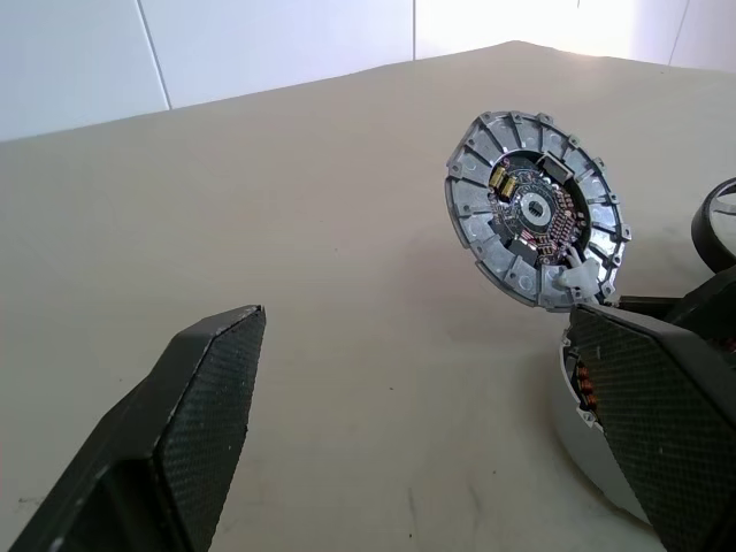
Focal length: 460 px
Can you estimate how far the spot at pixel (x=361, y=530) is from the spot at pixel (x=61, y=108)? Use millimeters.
Close to 514 millimeters.

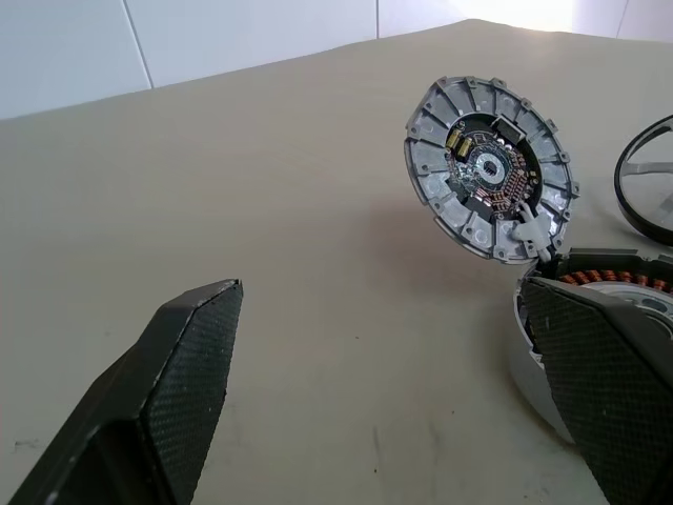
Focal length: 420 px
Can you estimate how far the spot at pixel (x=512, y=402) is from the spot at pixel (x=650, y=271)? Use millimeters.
Close to 82 millimeters.

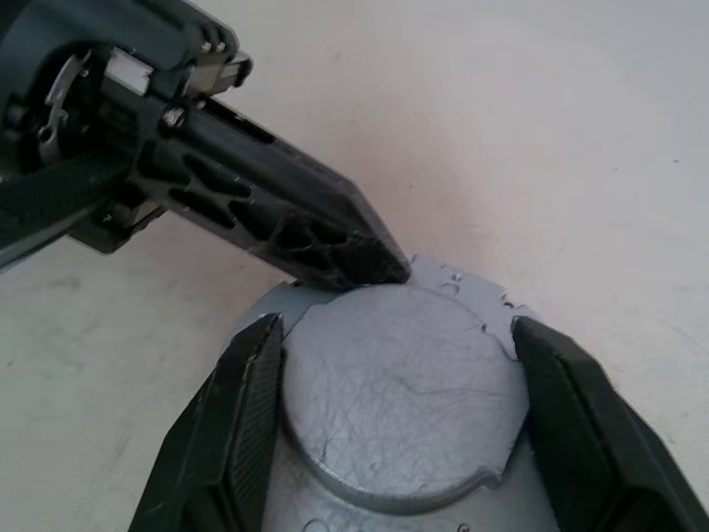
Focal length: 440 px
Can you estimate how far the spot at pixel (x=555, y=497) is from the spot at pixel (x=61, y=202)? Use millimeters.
Close to 104 millimeters.

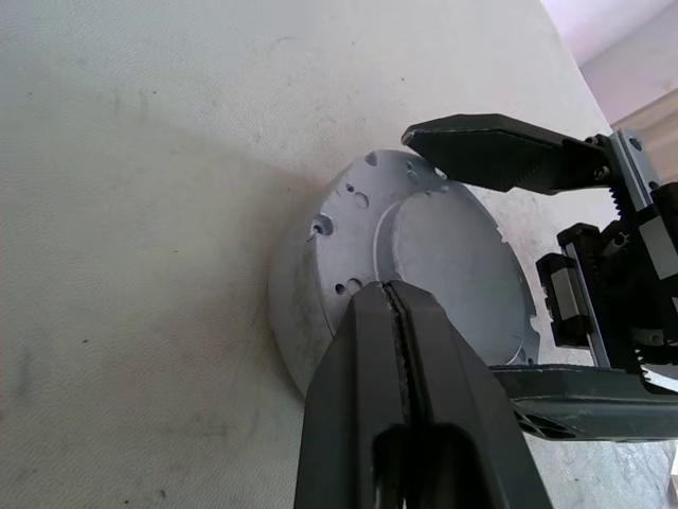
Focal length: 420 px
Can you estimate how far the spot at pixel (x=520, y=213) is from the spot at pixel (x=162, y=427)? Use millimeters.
Close to 226 millimeters.

